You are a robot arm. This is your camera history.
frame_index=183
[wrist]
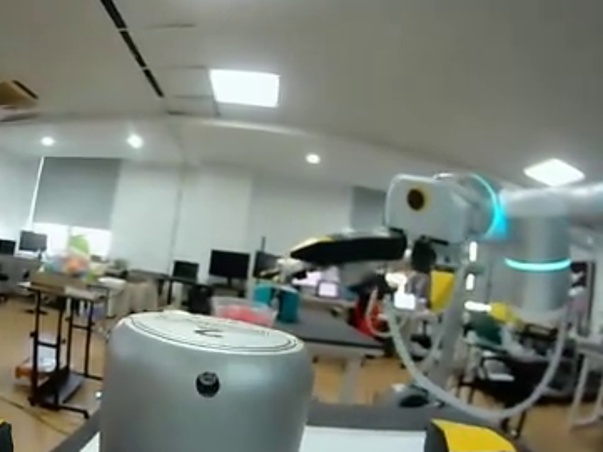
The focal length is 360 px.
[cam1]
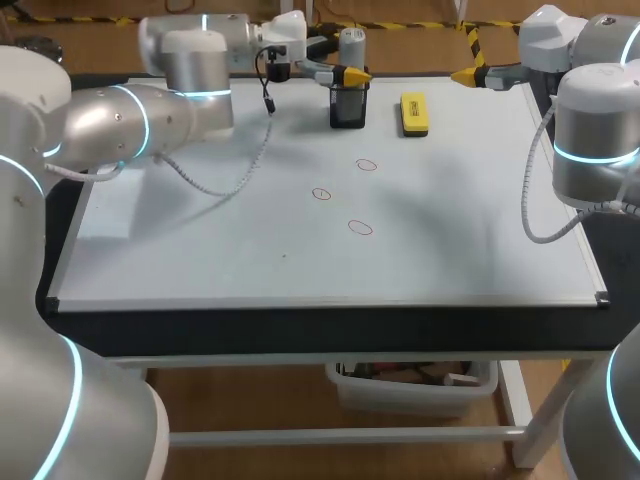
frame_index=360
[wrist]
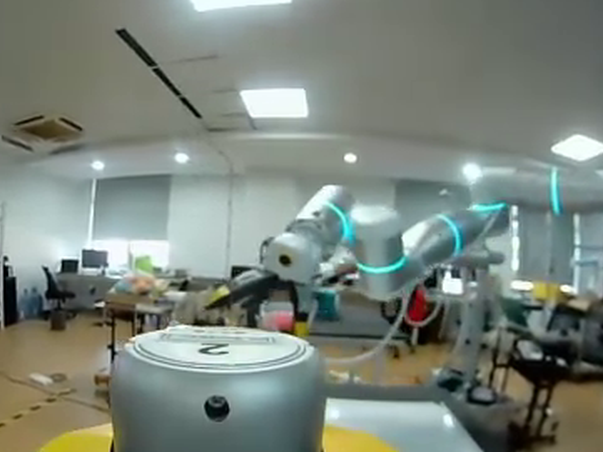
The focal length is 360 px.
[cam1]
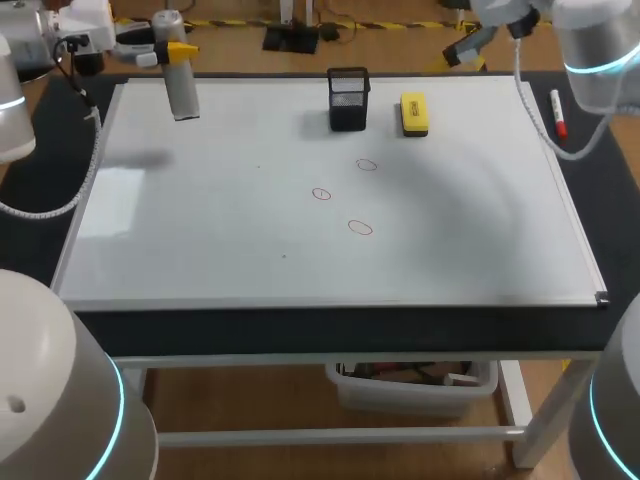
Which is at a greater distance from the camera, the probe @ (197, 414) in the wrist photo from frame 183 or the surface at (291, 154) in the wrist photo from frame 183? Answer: the surface at (291, 154) in the wrist photo from frame 183
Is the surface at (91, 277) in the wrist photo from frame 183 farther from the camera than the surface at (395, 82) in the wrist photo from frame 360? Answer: nope
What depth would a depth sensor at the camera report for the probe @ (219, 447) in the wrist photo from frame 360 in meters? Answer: 0.06 m
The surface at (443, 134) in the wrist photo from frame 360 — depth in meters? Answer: 3.89 m
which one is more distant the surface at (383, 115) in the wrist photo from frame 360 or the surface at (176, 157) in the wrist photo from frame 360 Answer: the surface at (176, 157) in the wrist photo from frame 360
